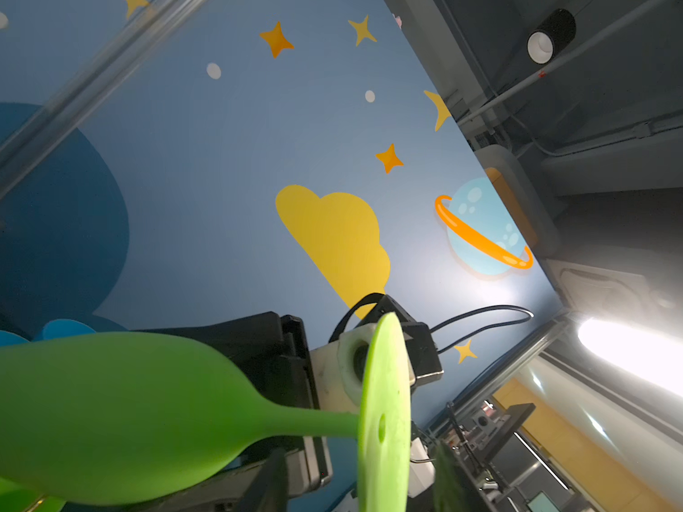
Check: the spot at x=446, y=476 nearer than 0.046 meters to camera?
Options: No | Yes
No
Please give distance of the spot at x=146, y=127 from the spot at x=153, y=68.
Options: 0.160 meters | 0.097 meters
0.097 meters
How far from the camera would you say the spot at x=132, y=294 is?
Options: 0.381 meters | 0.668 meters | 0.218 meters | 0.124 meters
0.668 meters
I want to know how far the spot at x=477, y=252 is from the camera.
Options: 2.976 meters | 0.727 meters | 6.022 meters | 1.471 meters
0.727 meters
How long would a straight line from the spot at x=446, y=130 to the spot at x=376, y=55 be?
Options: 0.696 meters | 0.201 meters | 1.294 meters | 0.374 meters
0.201 meters
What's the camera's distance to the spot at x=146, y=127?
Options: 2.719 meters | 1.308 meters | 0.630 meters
0.630 meters
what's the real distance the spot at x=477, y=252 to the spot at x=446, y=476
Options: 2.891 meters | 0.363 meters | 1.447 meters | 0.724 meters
0.724 meters
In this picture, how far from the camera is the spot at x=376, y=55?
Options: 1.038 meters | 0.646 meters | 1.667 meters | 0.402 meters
0.646 meters
